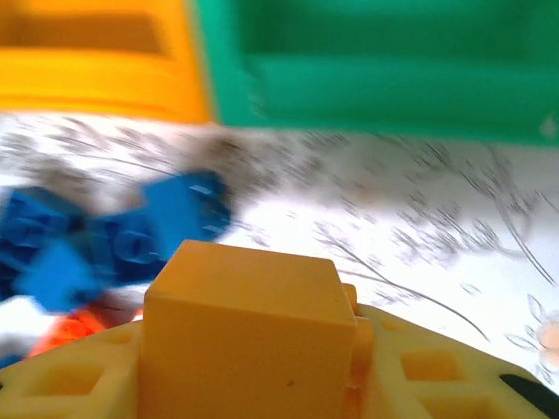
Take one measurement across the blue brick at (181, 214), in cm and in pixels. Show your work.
Real size ~ 3.1 cm
Edges: (151, 223), (223, 203)
Apparent size = sqrt((223 - 151)**2 + (223 - 203)**2) = 75 px
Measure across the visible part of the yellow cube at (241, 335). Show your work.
Real size ~ 3.5 cm
Edges: (144, 332), (353, 339)
Apparent size = sqrt((353 - 144)**2 + (339 - 332)**2) = 209 px
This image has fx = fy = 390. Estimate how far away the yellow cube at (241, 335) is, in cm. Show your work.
Depth = focal length * real size / apparent size = 390 * 3.5 / 209 = 6.5 cm
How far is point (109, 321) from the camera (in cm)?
18.6
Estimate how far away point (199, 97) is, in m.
0.132
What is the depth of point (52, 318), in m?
0.200
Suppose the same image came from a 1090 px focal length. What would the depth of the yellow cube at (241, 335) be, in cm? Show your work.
Depth = focal length * real size / apparent size = 1090 * 3.5 / 209 = 18.3 cm
